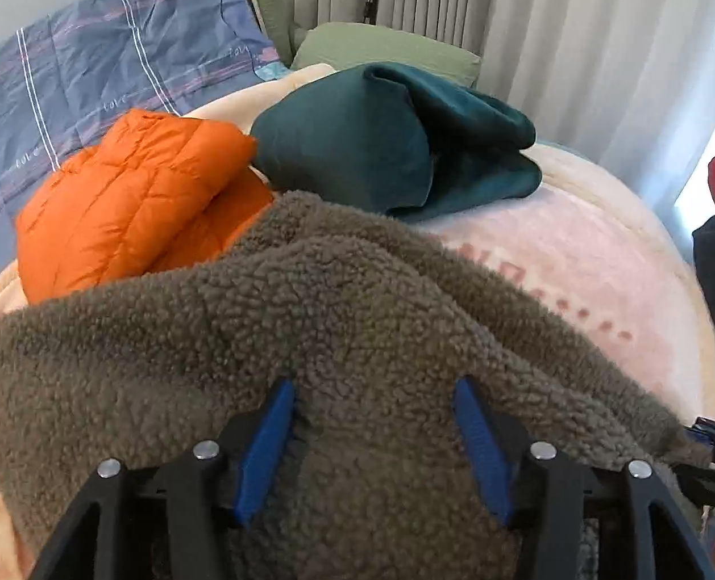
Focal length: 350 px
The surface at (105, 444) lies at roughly 9 centimeters from the camera.
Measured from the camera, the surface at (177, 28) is 64 centimeters away.
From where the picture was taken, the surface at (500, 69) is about 78 centimeters away.
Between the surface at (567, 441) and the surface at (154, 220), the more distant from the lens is the surface at (154, 220).
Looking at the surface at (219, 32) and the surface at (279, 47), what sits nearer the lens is the surface at (219, 32).
